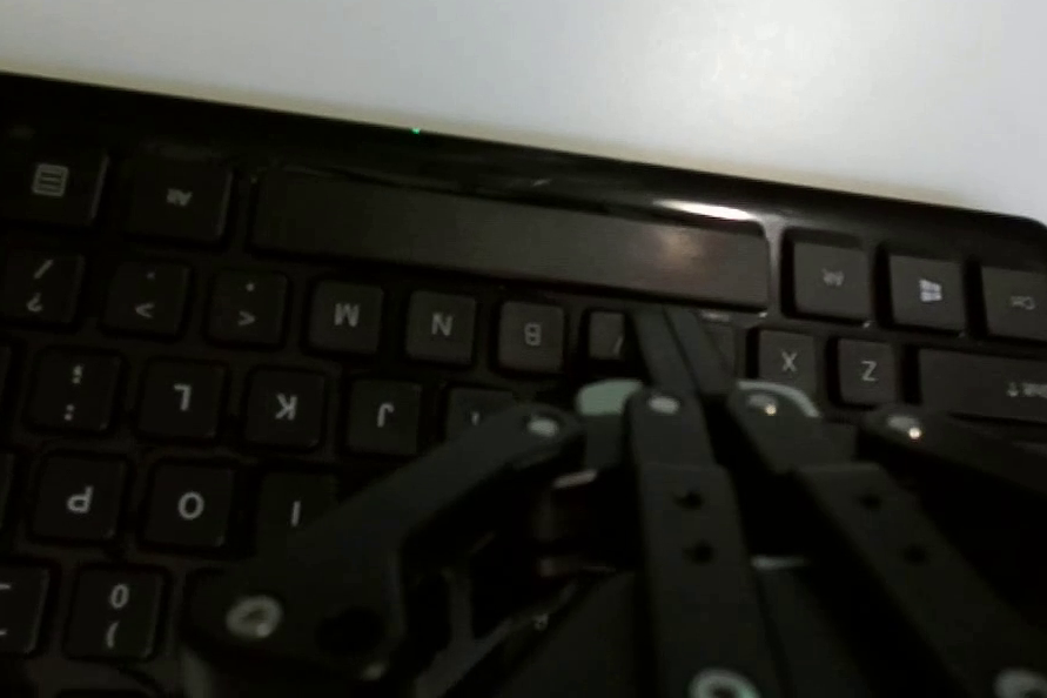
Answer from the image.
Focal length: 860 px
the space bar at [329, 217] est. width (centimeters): 1.6
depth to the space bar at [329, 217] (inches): 6.9
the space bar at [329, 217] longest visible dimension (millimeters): 110
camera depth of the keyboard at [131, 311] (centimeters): 16.3
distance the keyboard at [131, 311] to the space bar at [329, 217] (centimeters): 4.2
